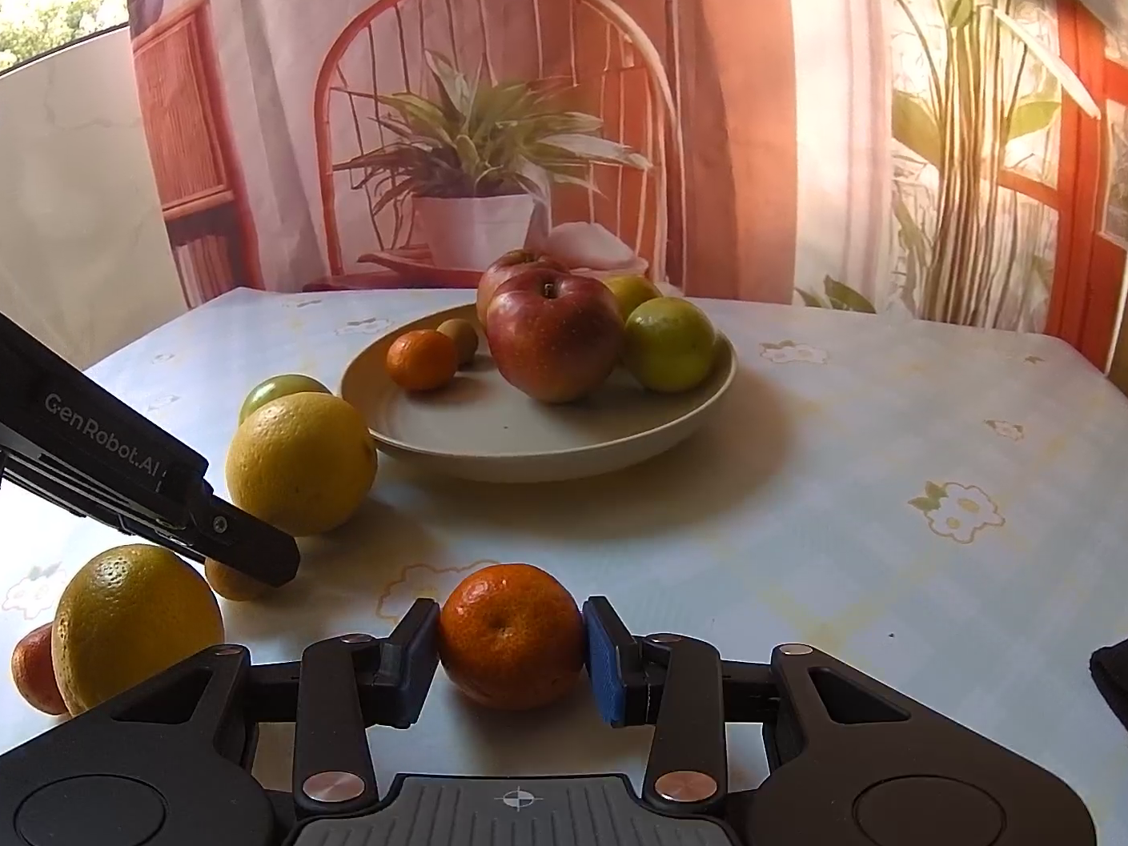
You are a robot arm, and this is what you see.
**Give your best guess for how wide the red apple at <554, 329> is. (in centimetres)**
Approximately 6.2 centimetres.

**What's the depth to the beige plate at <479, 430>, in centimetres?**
Looks like 27.9 centimetres.

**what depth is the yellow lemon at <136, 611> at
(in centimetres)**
About 13.0 centimetres from the camera.

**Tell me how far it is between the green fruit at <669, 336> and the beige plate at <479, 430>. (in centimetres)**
I'd say 9.9 centimetres.

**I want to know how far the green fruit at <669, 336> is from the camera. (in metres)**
Depth: 0.267 metres.

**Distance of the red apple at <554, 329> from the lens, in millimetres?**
250 millimetres, roughly.

